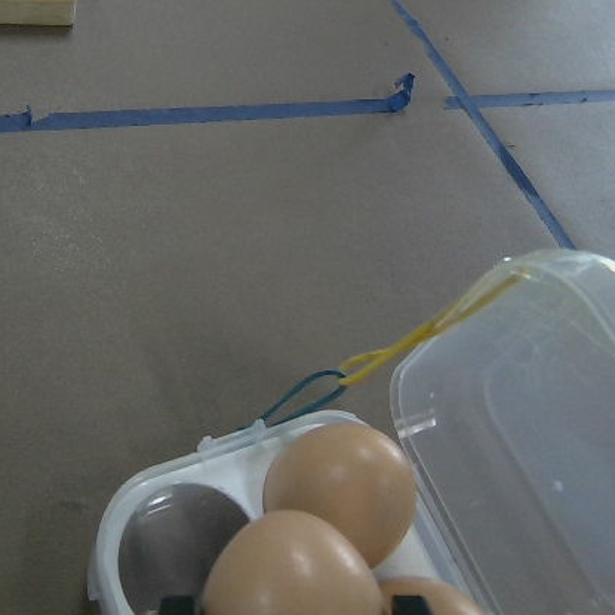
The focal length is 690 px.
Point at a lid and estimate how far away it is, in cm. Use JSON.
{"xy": [556, 418], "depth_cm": 19.7}
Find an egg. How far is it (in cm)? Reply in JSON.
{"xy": [344, 474], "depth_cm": 19.8}
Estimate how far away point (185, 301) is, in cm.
27.9
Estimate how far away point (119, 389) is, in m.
0.25
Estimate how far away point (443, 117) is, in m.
0.41
